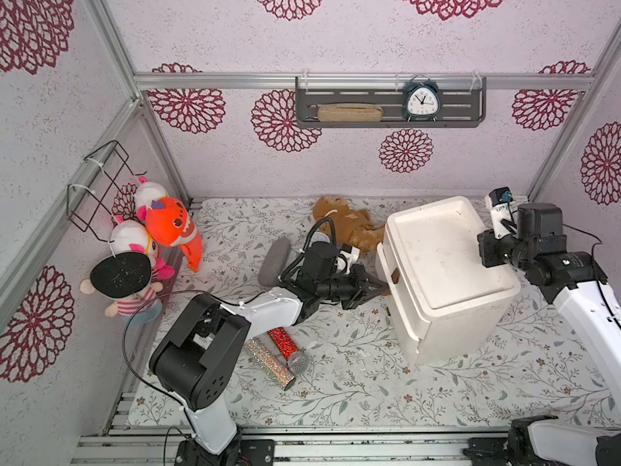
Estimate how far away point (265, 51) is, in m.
0.904
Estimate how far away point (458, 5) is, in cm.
83.3
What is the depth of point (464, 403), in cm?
83.2
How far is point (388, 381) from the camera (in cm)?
86.1
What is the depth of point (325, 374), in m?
0.872
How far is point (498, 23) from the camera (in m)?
0.858
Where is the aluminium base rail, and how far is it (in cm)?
(108, 460), 76.8 cm
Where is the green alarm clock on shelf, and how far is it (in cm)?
(421, 99), 91.8 cm
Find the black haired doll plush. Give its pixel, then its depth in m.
(126, 277), 0.783 m
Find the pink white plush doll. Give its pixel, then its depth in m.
(136, 236), 0.870 m
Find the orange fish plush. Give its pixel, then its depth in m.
(169, 220), 0.909 m
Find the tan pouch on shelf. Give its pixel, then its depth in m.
(326, 113), 0.904 m
